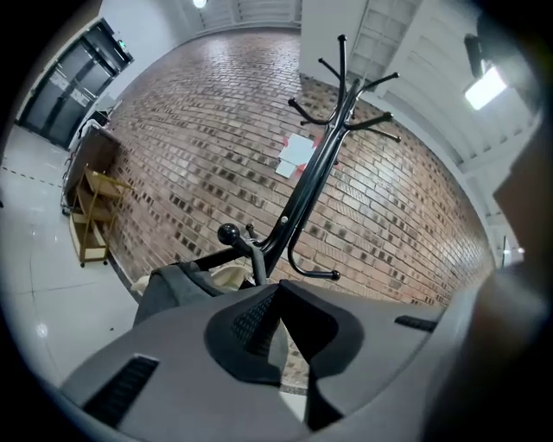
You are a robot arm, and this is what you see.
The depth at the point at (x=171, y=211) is 710 mm.
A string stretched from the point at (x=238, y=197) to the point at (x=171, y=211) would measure 478 mm.
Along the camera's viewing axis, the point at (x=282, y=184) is 710 mm out.
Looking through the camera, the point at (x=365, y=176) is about 706 mm away.
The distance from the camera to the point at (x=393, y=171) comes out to 708 mm.
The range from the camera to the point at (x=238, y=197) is 708 mm.
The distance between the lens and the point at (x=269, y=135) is 757 mm.
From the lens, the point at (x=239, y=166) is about 733 mm away.
